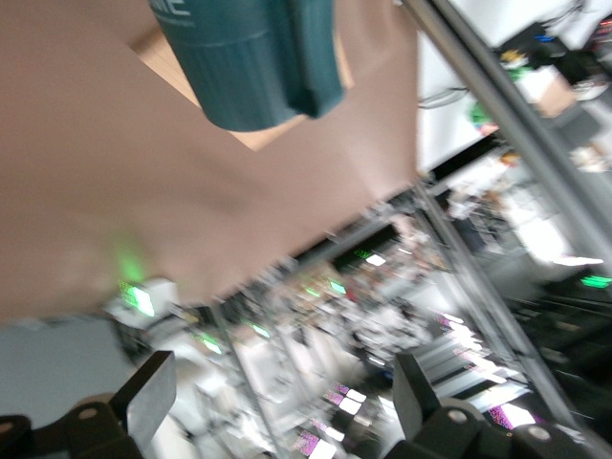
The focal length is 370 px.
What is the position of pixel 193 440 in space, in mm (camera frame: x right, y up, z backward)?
(-334, -600, -1067)

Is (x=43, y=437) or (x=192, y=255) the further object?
(x=192, y=255)

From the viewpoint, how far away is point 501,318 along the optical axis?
4.932 ft

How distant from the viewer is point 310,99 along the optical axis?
0.20 metres

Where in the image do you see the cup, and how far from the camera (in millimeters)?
[250,57], 176 millimeters

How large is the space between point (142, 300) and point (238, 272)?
0.52 meters

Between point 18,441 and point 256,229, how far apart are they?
114.7 cm

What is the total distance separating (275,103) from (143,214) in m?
0.68

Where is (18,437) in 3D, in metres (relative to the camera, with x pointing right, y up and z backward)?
(-0.074, -0.052, -0.094)

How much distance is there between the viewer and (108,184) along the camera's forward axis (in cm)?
64.3

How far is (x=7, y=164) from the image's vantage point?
0.50 m

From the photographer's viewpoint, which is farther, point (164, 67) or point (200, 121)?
point (200, 121)

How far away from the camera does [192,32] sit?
0.17 m

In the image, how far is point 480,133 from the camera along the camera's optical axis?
1.48 metres

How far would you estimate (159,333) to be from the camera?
3.774 ft

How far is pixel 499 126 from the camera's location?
489 millimetres

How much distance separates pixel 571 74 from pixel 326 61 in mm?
1192

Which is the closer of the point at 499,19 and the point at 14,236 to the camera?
the point at 14,236
